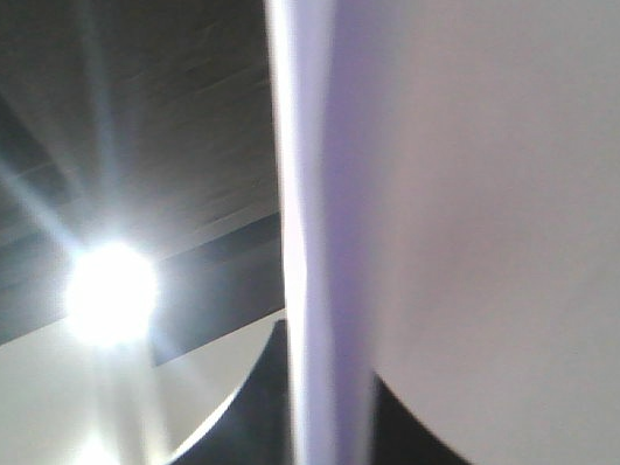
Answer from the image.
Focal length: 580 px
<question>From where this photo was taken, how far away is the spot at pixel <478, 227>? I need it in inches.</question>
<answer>10.6 inches</answer>
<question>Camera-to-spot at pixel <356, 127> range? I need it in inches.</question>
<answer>8.5 inches</answer>
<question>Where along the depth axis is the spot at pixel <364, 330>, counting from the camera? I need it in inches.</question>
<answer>10.2 inches</answer>
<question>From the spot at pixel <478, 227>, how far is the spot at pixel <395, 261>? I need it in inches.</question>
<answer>1.6 inches</answer>
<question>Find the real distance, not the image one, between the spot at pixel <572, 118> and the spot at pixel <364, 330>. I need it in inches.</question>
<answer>5.0 inches</answer>
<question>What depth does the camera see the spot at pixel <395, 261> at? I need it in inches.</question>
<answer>10.8 inches</answer>
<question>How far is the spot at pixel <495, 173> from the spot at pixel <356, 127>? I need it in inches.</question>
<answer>3.1 inches</answer>
